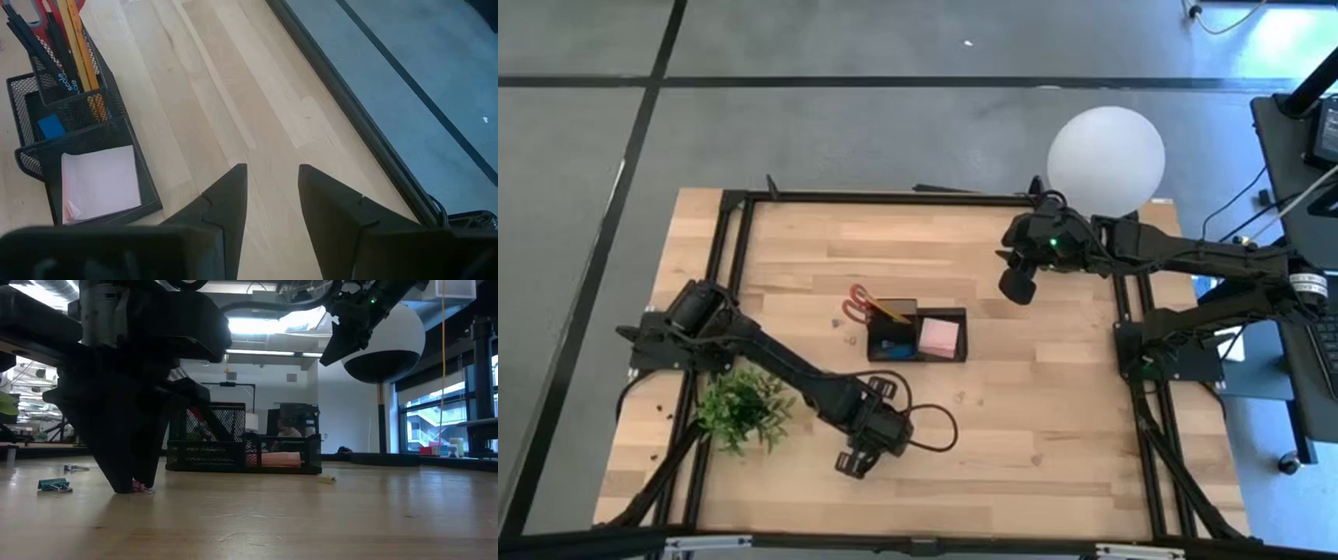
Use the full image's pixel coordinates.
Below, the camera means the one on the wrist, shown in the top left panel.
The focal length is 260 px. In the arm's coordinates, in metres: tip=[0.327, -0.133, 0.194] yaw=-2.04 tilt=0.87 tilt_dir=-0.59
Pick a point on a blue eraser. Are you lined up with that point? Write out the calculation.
Blue eraser: pixel (49, 127)
Where the gripper would land if lowered straight down: (235, 239)
Error right in the image ≈ -0.212 m
Error up in the image ≈ 0.109 m
Image right, in the arm's axes = (cos(yaw), sin(yaw)) = (cos(-2.04), sin(-2.04)) = (-0.452, -0.892)
Image up, in the arm's axes = (-sin(yaw), cos(yaw)) = (0.892, -0.452)
Move = error right × image right + error up × image up = -0.212 × (-0.452, -0.892) + 0.109 × (0.892, -0.452) = (0.193, 0.140) m
New position = tip + move = (0.327, -0.133) + (0.193, 0.140) = (0.520, 0.007) m
Length of the move = √(0.193² + 0.140²) = 0.238 m
Lined up (within 0.02 m)? 0.238 ≥ 0.02, so no
